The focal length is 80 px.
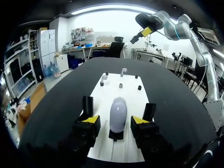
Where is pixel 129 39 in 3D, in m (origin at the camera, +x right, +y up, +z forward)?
(0.641, 1.752, 2.475)

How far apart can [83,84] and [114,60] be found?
361 mm

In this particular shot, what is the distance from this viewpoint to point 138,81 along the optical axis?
0.274m

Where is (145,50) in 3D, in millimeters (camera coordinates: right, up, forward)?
(1067, 1125, 2127)

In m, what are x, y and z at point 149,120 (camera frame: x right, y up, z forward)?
(0.068, -0.066, 0.115)

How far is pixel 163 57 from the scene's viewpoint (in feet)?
6.160

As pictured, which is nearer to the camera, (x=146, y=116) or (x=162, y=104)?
(x=146, y=116)

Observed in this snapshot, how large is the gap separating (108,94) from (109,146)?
138 mm

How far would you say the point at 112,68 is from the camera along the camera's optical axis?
40.0 cm

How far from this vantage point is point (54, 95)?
0.201 meters

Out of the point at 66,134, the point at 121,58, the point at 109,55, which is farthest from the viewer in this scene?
the point at 109,55

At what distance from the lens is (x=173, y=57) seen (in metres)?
2.133

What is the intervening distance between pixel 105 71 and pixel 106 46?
229.3 centimetres

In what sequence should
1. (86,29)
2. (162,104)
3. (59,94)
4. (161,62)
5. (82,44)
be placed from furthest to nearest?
(82,44) > (86,29) > (161,62) > (59,94) > (162,104)

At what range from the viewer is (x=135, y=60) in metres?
0.603

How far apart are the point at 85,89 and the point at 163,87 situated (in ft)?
0.966

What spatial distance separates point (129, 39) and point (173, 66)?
249.5 centimetres

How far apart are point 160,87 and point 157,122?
0.582 ft

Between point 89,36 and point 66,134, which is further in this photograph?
point 89,36

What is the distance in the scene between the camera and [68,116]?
0.144 metres

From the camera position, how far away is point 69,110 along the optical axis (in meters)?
0.157

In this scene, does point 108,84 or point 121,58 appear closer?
point 108,84

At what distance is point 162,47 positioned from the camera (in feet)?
7.631
